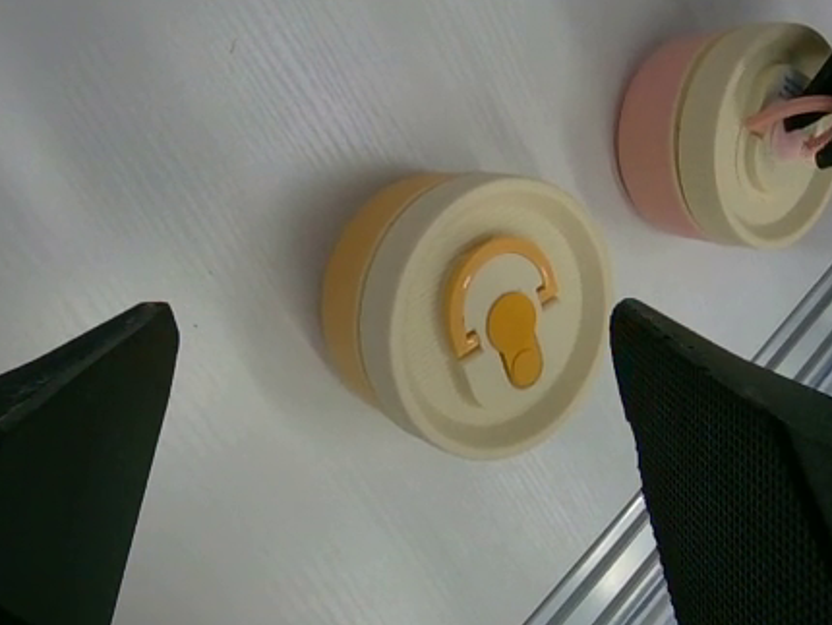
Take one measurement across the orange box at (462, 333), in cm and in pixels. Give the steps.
Real size ≈ 10.9 cm
Edge pixels: (450, 454), (478, 175)
Size in the image = √((478 − 450)² + (454 − 175)²) = 280 px
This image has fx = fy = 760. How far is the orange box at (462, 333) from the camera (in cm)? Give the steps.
Depth = focal length × real size ÷ size in the image = 760 × 10.9 ÷ 280 = 29.6 cm
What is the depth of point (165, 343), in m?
0.14
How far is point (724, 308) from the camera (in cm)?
47.5
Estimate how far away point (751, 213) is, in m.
0.39
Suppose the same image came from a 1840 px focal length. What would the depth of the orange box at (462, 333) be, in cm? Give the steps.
Depth = focal length × real size ÷ size in the image = 1840 × 10.9 ÷ 280 = 71.6 cm
